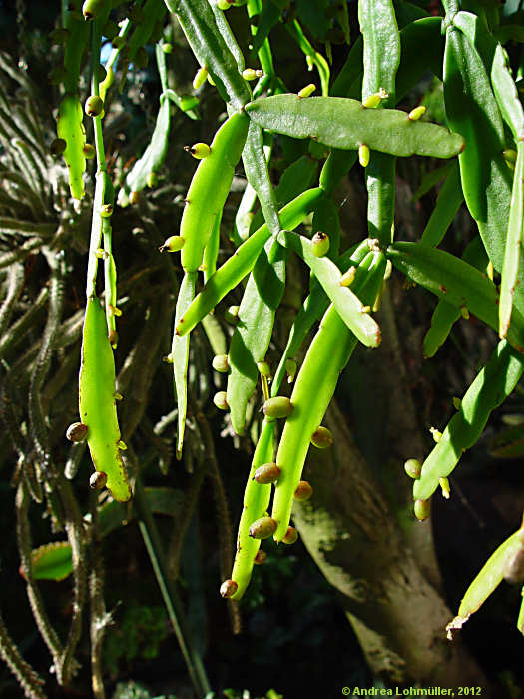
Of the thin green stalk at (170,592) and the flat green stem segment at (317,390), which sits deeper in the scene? The thin green stalk is the farther one.
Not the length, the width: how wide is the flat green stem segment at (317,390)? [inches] It measures about 0.7 in.
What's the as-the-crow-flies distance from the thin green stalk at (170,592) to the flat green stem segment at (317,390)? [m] I get 0.367 m.
